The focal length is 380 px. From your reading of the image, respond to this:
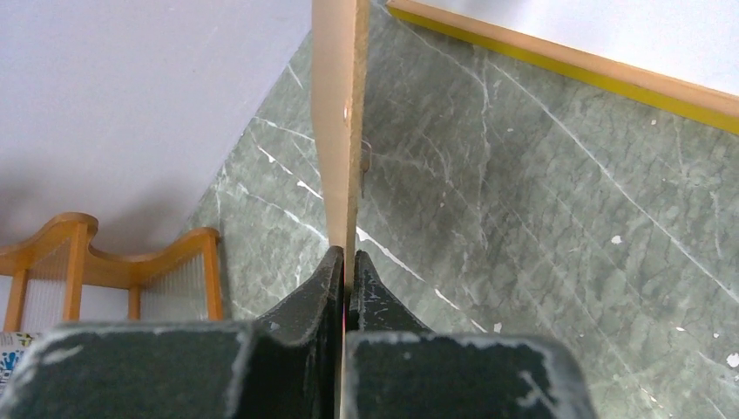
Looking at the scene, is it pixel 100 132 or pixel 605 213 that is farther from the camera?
pixel 100 132

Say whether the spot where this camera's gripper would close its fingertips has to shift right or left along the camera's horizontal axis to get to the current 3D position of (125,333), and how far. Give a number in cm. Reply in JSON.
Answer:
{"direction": "left", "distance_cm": 1.6}

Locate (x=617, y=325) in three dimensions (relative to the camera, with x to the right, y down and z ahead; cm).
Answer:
(17.8, 8.1, 26.6)

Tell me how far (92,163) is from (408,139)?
39.0 cm

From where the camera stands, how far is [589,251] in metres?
0.29

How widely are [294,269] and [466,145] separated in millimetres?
236

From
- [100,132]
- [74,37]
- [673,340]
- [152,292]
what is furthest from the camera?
[152,292]

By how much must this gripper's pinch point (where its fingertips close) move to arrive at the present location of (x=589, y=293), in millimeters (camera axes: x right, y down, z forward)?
(172, 44, 131)

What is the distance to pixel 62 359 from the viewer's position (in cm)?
3.2

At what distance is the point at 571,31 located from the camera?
0.35m

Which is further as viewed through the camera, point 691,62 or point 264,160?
point 264,160

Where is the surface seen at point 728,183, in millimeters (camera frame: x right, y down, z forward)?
(249, -19, 257)

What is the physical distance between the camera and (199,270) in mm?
525

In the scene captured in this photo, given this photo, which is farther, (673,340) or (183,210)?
(183,210)

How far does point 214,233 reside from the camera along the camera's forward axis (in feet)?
1.66

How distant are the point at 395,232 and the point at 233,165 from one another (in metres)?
0.30

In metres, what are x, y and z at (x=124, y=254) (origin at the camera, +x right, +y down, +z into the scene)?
(-0.328, 0.057, 0.501)

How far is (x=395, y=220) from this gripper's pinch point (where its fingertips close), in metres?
0.24

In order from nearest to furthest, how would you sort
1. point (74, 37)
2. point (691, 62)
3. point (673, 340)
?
point (673, 340)
point (691, 62)
point (74, 37)

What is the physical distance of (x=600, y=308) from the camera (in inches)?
10.81

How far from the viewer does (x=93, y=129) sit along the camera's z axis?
446 mm

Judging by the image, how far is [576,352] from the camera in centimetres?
27.4

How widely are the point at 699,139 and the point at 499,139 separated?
0.14 metres

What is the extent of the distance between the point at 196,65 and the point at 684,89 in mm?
511

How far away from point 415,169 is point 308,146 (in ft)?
0.53

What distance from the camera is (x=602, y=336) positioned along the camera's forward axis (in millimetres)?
269

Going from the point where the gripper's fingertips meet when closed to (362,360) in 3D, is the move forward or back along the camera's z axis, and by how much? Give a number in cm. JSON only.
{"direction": "back", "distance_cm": 11.7}
